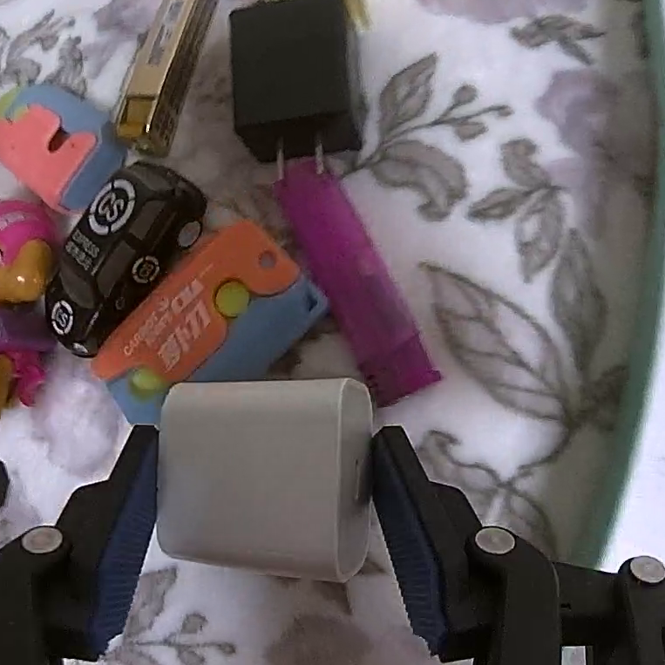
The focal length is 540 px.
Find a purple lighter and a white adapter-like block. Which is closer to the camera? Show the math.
Purple lighter: pixel (352, 284), depth ≈ 15.4 cm
White adapter-like block: pixel (265, 482), depth ≈ 9.8 cm
Compare the depths: 9.8 < 15.4
Closer to the camera: white adapter-like block
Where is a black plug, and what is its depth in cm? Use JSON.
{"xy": [295, 75], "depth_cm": 15.7}
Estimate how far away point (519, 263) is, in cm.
14.8
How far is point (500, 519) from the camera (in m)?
0.133
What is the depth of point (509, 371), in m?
0.142
